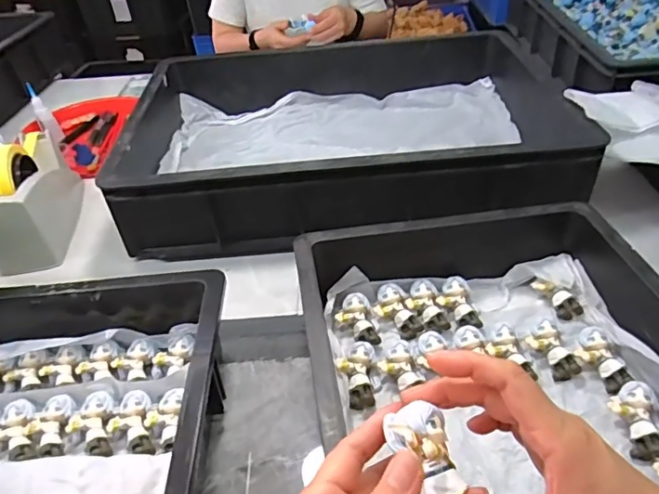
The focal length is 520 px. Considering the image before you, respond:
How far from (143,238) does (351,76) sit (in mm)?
450

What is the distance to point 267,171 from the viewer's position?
0.575 m

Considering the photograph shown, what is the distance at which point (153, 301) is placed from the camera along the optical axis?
22.50 inches

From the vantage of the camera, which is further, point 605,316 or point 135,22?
point 135,22

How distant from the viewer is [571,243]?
1.797 feet

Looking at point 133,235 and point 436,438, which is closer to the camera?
point 436,438

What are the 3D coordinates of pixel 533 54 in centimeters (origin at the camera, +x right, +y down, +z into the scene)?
(41.1, -38.9, 104.5)

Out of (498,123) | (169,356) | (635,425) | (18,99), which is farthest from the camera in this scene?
(18,99)

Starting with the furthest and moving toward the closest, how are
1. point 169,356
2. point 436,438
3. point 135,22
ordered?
point 135,22 > point 169,356 > point 436,438

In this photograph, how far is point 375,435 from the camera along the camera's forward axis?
27.9 cm

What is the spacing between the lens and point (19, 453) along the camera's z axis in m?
0.431

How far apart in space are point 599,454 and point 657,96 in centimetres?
63.4

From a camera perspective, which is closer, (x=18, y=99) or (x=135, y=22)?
(x=18, y=99)

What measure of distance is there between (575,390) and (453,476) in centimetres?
27.2

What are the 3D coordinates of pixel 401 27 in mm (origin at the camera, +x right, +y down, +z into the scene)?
(301, -913, 2155)

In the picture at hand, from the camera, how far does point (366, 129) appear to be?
864mm

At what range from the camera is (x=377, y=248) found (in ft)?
1.756

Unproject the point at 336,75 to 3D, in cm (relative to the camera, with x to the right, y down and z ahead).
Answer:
(1.3, -29.0, 87.8)

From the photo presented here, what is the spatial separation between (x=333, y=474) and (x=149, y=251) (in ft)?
1.551

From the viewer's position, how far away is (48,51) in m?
1.137

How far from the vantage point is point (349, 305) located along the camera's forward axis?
53.2 cm

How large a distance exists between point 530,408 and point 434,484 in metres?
0.061

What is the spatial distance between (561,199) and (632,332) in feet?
0.660
